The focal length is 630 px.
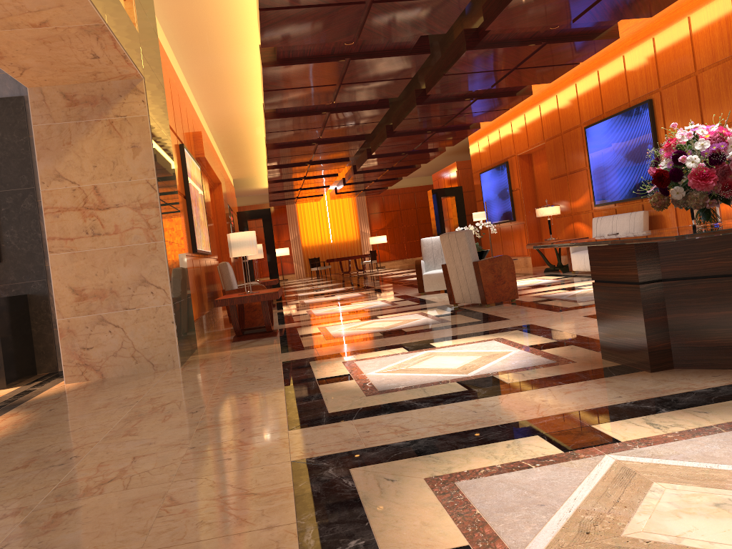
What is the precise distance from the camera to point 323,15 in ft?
21.0

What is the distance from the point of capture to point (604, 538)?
172 cm

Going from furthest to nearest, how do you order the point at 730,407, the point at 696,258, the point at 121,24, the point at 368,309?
the point at 368,309, the point at 121,24, the point at 696,258, the point at 730,407

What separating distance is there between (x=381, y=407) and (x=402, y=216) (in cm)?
2779

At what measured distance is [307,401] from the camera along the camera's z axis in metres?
3.84

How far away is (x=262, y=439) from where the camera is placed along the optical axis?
3115 mm

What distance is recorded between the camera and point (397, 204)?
31073 millimetres

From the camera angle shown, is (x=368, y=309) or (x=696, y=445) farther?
(x=368, y=309)

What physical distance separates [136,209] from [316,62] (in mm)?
3216

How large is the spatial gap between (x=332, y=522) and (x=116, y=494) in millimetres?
1069

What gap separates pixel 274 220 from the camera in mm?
30201

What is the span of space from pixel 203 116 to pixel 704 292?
11.9 metres

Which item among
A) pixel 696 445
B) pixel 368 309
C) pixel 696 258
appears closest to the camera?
pixel 696 445

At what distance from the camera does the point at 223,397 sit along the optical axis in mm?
4268

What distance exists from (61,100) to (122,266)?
163 centimetres

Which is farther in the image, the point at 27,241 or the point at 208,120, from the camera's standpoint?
the point at 208,120

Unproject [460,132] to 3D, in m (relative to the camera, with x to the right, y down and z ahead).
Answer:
(2.15, -2.66, 14.46)

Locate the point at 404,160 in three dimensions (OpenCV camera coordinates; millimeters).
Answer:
(1083, -2511, 17934)

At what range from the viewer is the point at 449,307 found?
817cm

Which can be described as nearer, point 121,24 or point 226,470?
point 226,470

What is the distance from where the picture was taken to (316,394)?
4.01m

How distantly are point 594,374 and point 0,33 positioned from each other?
460 centimetres

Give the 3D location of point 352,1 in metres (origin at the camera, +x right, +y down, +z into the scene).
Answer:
(-0.13, -2.40, 6.14)
